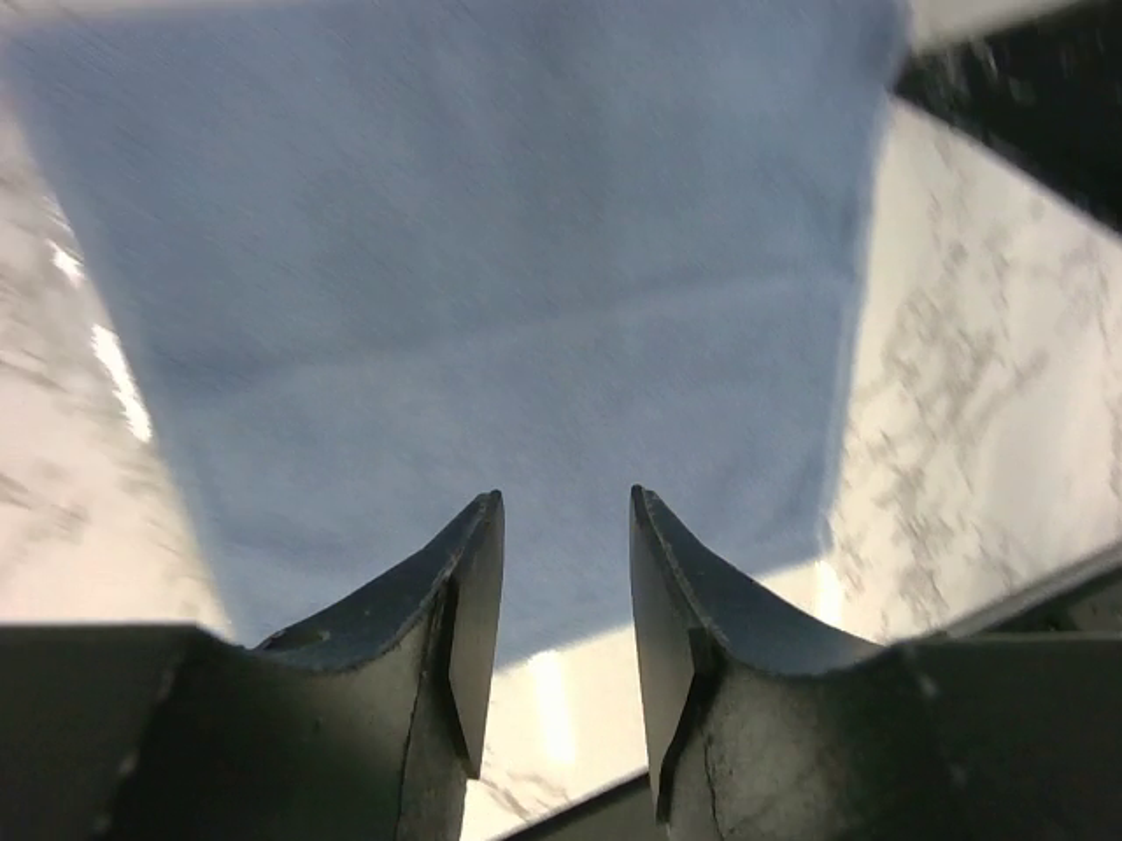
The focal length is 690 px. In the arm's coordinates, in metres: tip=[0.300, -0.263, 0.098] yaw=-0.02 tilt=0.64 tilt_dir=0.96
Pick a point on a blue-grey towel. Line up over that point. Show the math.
Blue-grey towel: at (426, 253)
Going straight down, the gripper lands at: (459, 390)
Error right in the picture ≈ -0.008 m
Error up in the picture ≈ 0.045 m
Picture right, in the arm's axes = (cos(yaw), sin(yaw)) = (cos(-0.02), sin(-0.02)) = (1.000, -0.020)
Picture up, in the arm's axes = (-sin(yaw), cos(yaw)) = (0.020, 1.000)
Move = error right × picture right + error up × picture up = -0.008 × (1.000, -0.020) + 0.045 × (0.020, 1.000) = (-0.007, 0.045) m
Goal = tip + move = (0.300, -0.263) + (-0.007, 0.045) = (0.293, -0.218) m
Distance to move = √((-0.007)² + 0.045²) = 0.046 m
Lined up to begin with (within 0.02 m)? 0.046 ≥ 0.02, so no
